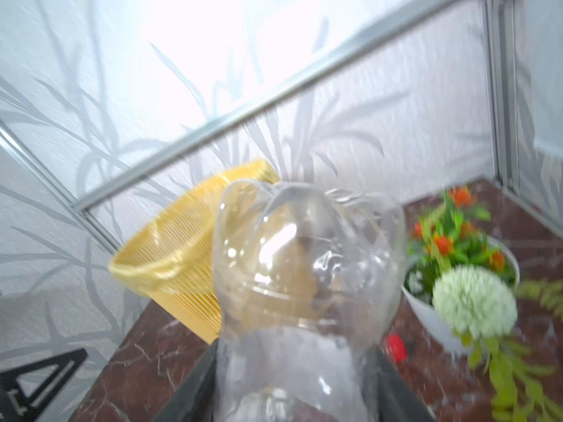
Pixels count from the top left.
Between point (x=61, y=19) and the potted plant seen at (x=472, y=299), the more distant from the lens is point (x=61, y=19).
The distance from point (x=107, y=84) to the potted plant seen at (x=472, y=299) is 83.3 centimetres.
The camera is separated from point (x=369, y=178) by 63.3 centimetres.
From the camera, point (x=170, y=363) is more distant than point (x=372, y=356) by 50.8 centimetres.
